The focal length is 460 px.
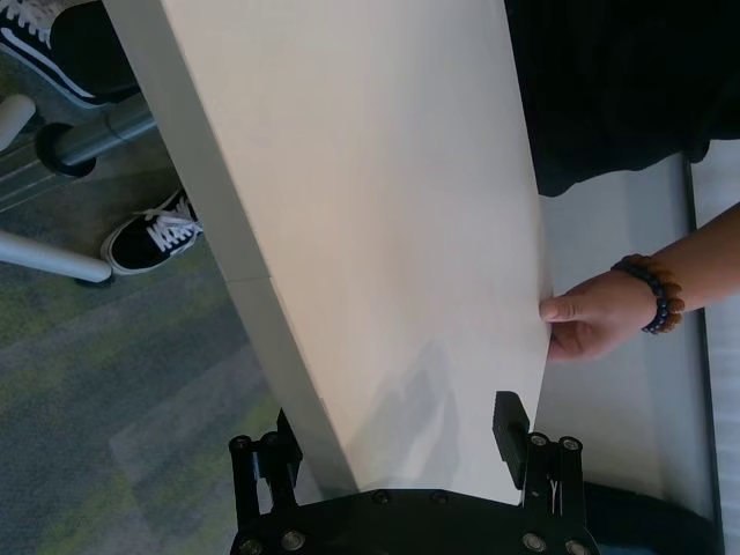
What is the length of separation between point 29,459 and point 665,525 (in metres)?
1.569

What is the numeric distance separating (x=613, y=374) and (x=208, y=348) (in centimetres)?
110.8

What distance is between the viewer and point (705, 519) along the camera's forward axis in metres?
1.319

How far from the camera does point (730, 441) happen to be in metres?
1.225

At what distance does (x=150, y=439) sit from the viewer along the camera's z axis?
0.905 meters

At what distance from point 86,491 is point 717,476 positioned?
156.2cm

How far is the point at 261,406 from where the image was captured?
117.9cm

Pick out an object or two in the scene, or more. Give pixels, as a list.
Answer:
- table (382, 231)

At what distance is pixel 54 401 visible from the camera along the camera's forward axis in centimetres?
76.6

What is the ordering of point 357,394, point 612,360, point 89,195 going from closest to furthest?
point 357,394
point 89,195
point 612,360

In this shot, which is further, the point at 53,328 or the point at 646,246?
the point at 646,246

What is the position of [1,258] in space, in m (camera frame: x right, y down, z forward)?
(-0.552, -0.032, 0.676)

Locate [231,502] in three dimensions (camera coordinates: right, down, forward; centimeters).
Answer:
(-32.3, 52.0, 105.8)

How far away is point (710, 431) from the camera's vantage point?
123.7cm

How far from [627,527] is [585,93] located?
4.315 ft

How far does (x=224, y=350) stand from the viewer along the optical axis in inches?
43.19

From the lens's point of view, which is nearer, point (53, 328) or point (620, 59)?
point (620, 59)

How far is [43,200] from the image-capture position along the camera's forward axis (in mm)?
785
